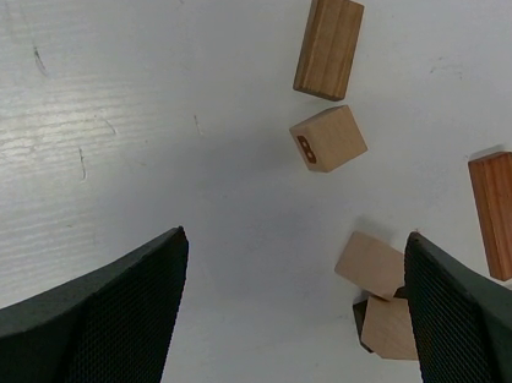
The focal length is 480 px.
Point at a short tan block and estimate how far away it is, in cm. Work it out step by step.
Position in the image: (328, 138)
Endpoints: (302, 153), (356, 126)
Span in pixels = sqrt((356 - 302)^2 + (153 - 126)^2) = 60 px
Physical span ≈ 3.6 cm
Distance from the camera = focal length * physical span / span in pixels = 480 * 3.6 / 60 = 28.8 cm
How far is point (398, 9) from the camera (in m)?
0.313
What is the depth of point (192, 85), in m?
0.272
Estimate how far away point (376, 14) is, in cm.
30.8
